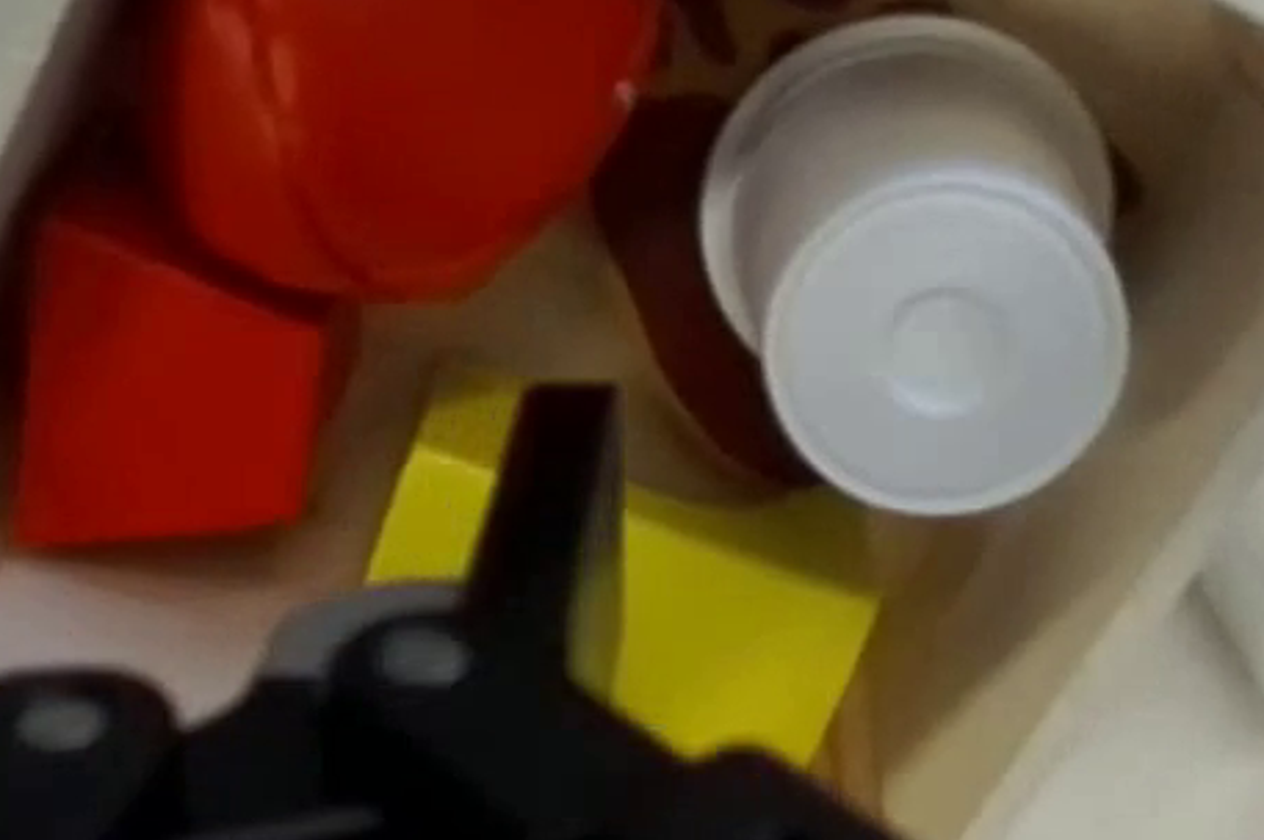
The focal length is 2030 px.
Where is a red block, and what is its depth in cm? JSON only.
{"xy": [172, 399], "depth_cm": 22.8}
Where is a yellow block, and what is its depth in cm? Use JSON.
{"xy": [720, 609], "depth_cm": 24.0}
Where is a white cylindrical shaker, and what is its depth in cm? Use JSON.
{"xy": [947, 341], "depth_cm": 20.3}
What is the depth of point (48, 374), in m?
0.23
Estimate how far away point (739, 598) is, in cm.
24.0
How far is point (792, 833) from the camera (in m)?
0.09
